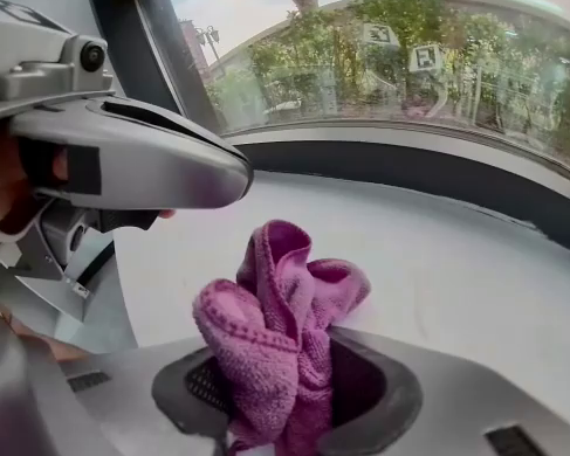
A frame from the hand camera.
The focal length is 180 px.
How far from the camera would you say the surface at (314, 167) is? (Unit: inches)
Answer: 10 inches.
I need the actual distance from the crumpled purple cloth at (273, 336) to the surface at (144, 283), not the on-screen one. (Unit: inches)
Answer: 9 inches.
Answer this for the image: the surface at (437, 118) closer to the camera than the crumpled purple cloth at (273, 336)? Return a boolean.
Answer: False
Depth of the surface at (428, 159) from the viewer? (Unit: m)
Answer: 0.14 meters.
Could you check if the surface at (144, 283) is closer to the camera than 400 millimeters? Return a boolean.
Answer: True
